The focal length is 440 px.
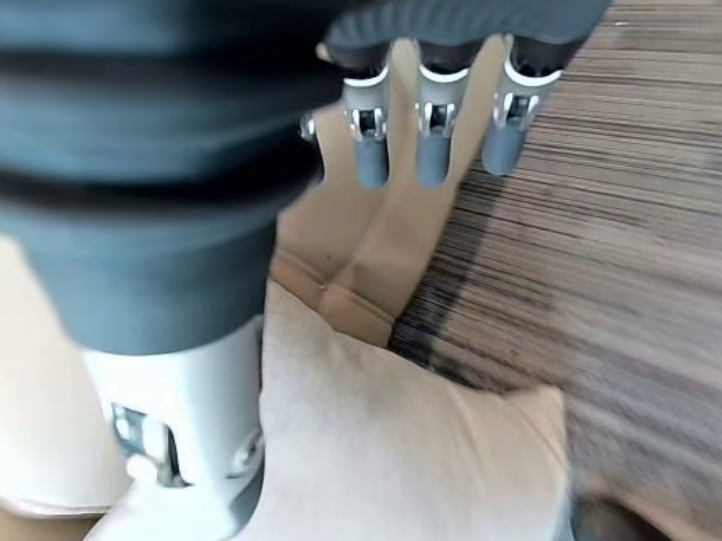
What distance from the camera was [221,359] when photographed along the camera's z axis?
0.07 metres

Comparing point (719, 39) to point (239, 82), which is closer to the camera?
point (239, 82)

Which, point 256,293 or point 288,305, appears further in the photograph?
point 288,305

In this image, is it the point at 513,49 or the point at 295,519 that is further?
the point at 295,519

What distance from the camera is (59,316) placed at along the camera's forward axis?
6.2 centimetres

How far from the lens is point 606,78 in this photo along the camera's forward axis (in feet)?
1.85

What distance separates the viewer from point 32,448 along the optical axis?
239 mm

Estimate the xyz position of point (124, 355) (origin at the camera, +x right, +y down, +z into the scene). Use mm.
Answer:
(-34, 12, 62)

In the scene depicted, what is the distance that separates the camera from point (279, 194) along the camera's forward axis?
0.201 feet

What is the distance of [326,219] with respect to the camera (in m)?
0.34

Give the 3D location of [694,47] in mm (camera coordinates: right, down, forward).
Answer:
(394, -263, 527)

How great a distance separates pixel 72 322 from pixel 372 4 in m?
0.06

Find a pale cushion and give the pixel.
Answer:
(382, 470)

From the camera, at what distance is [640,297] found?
474mm

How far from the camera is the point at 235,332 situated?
67 mm

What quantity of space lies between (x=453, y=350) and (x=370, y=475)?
303 mm

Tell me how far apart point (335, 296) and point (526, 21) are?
1.012 feet

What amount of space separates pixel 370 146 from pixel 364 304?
0.843 feet
